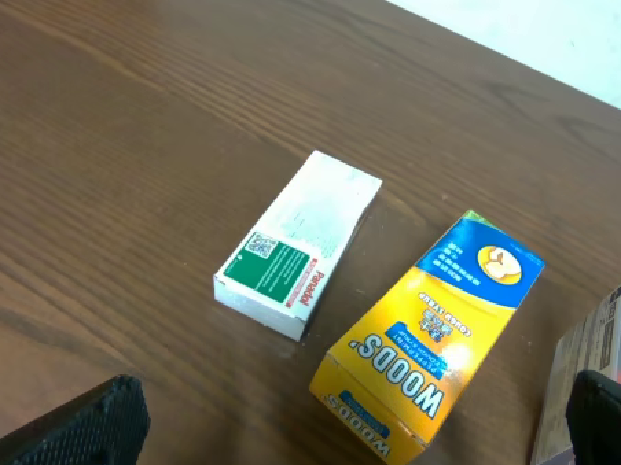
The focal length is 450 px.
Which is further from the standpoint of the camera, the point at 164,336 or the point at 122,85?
the point at 122,85

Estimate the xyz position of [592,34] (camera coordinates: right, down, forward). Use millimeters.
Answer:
(315, -221, 472)

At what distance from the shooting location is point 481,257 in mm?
245

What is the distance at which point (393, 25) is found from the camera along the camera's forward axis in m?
0.513

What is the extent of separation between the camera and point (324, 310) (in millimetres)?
254

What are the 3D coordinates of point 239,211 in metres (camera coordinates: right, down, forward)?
(-0.044, -0.013, 0.288)

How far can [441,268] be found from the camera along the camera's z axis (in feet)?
0.770

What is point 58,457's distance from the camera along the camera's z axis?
71 millimetres

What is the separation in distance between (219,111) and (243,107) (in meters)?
0.021

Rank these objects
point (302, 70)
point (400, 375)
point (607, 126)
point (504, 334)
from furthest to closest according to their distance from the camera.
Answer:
1. point (607, 126)
2. point (302, 70)
3. point (504, 334)
4. point (400, 375)

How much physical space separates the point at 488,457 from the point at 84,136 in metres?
0.308

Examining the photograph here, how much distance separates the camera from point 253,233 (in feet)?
0.809

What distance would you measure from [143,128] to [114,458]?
27.2 centimetres

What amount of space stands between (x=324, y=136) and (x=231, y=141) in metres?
0.074

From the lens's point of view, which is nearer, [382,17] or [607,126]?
[607,126]

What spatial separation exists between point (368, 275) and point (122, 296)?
13.8 cm

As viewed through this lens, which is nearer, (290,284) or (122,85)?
(290,284)

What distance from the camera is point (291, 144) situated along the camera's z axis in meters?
0.340

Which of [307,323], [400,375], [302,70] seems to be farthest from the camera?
[302,70]

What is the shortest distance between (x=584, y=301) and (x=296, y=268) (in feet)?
0.692

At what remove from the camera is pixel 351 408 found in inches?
7.84

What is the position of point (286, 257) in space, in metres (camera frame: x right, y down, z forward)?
(-0.012, 0.013, 0.241)

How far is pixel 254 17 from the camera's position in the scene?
17.92 inches
